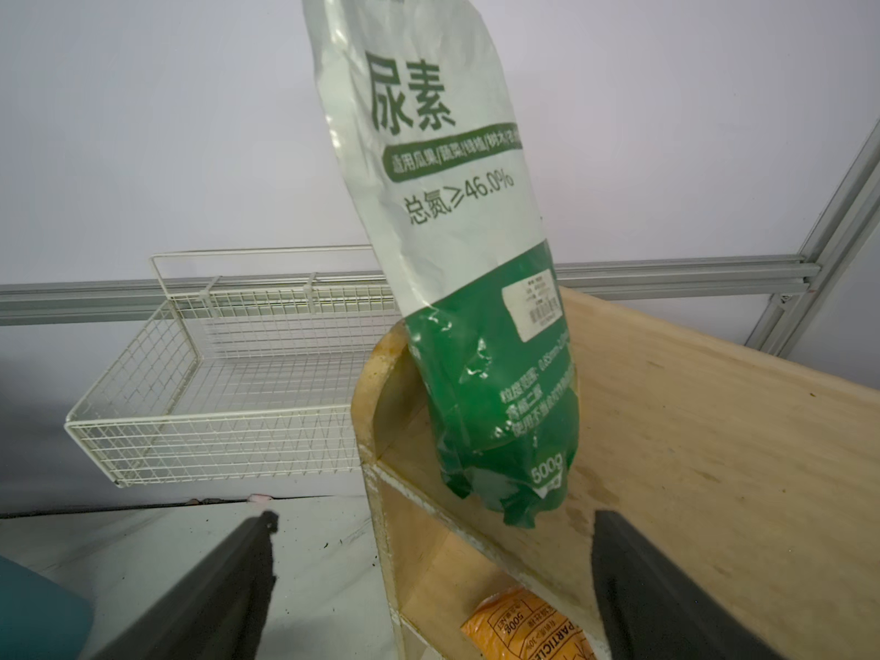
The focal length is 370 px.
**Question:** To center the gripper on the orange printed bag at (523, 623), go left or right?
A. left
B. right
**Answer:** B.

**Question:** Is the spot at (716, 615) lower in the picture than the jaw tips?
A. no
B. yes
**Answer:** B.

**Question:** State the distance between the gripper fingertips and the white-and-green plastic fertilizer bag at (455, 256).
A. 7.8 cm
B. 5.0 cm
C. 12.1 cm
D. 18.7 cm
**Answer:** A.

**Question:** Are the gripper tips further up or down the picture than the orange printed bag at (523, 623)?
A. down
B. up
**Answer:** B.

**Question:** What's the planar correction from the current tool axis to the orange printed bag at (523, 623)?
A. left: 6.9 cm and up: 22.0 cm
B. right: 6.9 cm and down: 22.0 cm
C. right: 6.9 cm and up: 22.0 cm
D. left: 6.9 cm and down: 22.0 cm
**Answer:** B.

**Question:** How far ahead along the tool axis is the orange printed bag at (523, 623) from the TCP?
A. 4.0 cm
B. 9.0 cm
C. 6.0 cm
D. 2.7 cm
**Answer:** B.

